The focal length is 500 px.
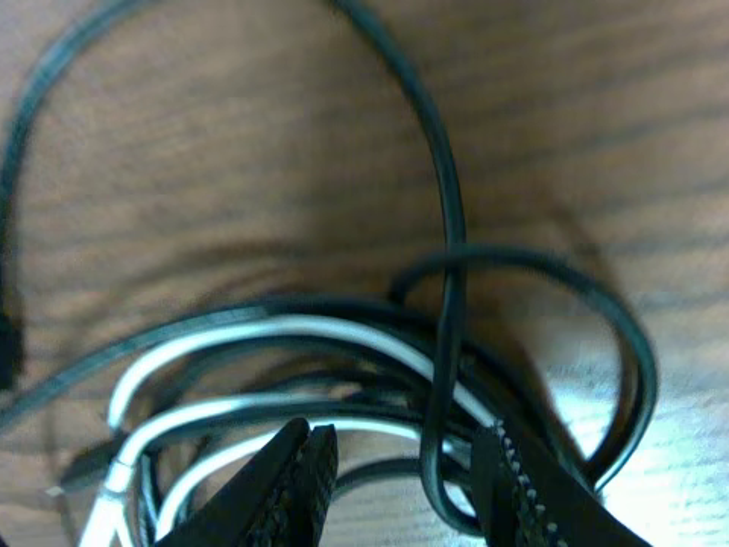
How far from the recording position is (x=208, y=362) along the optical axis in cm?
13.7

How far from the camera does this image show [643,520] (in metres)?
0.116

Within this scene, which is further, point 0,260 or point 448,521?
point 0,260

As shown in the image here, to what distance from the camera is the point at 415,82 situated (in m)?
0.116

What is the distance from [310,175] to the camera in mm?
126

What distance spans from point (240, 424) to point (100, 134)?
0.285ft

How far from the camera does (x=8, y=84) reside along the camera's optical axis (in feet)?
0.475

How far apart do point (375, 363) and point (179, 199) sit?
2.70 inches

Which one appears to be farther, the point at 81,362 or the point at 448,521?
the point at 81,362

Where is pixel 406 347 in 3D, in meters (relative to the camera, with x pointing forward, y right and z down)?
(0.115, 0.010, 0.017)

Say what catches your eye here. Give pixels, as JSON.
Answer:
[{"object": "cables", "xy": [450, 228]}, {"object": "white cable", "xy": [295, 322]}]

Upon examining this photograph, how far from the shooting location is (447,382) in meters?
0.111

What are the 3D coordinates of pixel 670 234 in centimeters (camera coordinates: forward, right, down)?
(10.6, 7.0, -0.9)

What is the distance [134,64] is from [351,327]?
0.090m

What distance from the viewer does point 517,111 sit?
0.111 m

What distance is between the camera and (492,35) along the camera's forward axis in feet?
0.363

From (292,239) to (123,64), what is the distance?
65 millimetres

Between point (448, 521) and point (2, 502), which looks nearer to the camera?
point (448, 521)
